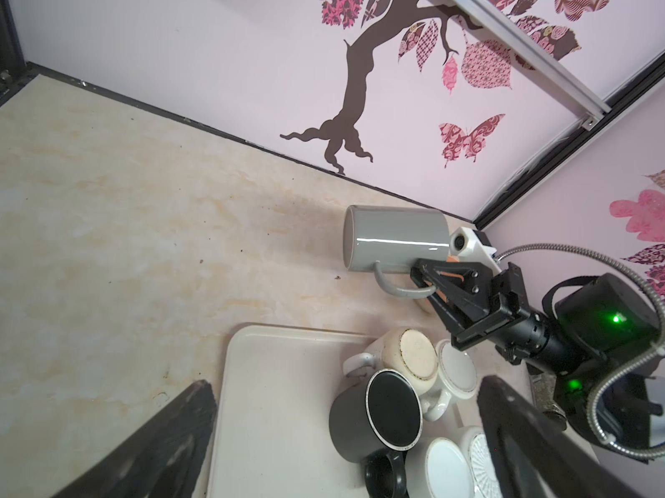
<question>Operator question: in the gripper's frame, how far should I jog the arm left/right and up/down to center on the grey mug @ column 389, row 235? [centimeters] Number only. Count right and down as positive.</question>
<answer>(+5.1, +4.6)</answer>
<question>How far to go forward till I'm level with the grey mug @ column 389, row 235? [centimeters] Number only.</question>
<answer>21.3</answer>
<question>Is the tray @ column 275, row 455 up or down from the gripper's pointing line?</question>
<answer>down</answer>
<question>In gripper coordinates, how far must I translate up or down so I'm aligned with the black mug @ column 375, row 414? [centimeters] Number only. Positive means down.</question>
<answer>+21.5</answer>
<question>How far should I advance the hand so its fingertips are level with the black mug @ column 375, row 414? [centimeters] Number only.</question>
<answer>13.4</answer>
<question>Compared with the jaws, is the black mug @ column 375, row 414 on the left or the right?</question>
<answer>right</answer>
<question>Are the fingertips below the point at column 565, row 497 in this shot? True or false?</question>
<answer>false</answer>
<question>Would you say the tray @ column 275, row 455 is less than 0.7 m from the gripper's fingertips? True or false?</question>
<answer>true</answer>
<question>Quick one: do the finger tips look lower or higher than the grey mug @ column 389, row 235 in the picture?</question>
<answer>lower</answer>
